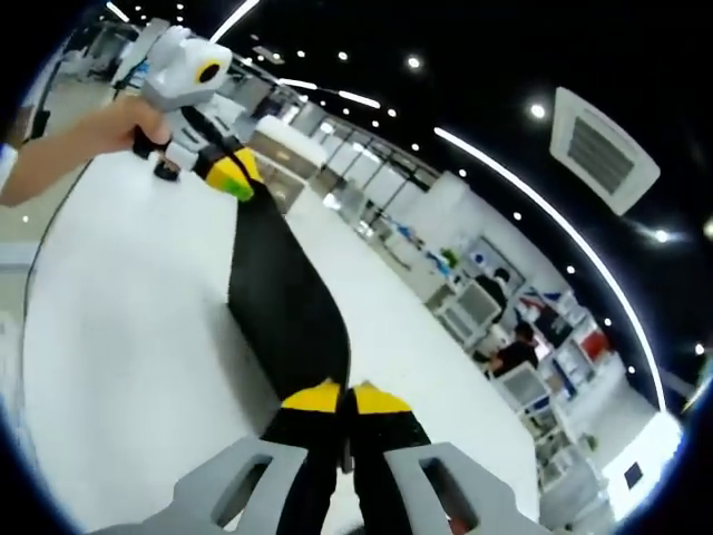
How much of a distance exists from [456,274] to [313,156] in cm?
294.0

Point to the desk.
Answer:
[123, 334]

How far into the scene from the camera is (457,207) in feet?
16.19

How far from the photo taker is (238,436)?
186 mm

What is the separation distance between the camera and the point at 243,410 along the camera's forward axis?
21.5 cm

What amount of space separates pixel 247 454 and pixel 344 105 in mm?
6942

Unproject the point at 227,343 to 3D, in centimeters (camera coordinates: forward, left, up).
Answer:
(27.3, 16.2, -8.9)

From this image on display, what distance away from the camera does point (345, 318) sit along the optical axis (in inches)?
20.48

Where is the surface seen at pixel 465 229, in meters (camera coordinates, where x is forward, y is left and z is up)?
(4.872, -2.596, 1.075)

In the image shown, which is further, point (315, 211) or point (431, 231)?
point (431, 231)

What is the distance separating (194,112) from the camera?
15.5 centimetres

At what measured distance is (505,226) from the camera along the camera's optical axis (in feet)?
14.51

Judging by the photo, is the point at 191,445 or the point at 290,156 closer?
the point at 191,445

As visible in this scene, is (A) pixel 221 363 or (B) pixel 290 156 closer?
(A) pixel 221 363

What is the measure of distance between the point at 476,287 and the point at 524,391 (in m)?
1.11

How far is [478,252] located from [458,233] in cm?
63.5

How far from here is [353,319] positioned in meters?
0.54

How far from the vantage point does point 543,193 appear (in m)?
2.62
